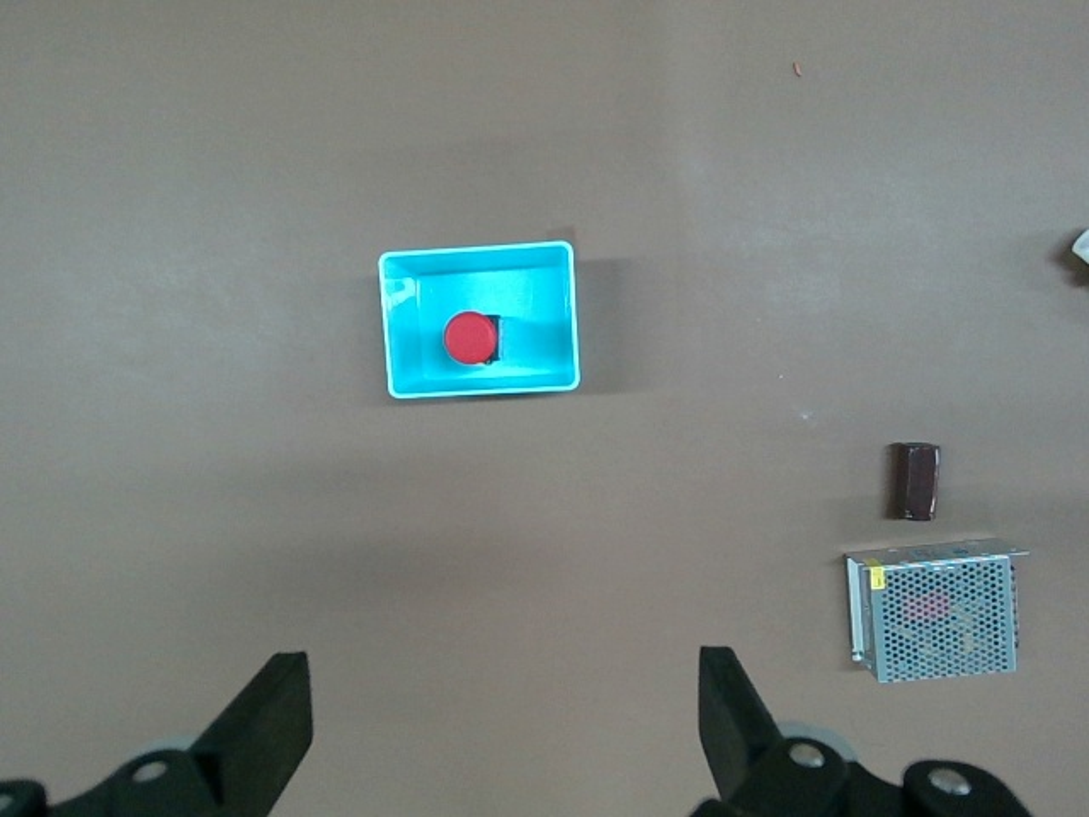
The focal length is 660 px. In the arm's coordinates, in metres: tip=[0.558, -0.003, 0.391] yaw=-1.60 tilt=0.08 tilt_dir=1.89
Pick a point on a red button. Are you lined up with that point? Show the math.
Red button: pixel (470, 339)
Going straight down, the gripper lands at: (573, 434)
Gap right in the picture ≈ -0.070 m
Gap up in the picture ≈ 0.082 m
Picture right, in the arm's axes = (cos(yaw), sin(yaw)) = (cos(-1.60), sin(-1.60)) = (-0.029, -1.000)
Picture up, in the arm's axes = (-sin(yaw), cos(yaw)) = (1.000, -0.029)
Move = gap right * picture right + gap up * picture up = -0.070 * (-0.029, -1.000) + 0.082 * (1.000, -0.029) = (0.084, 0.068) m
Goal = tip + move = (0.558, -0.003) + (0.084, 0.068) = (0.642, 0.065) m
Distance to move = sqrt(0.084^2 + 0.068^2) = 0.108 m
Lined up (within 0.02 m)? 0.108 >= 0.02, so no
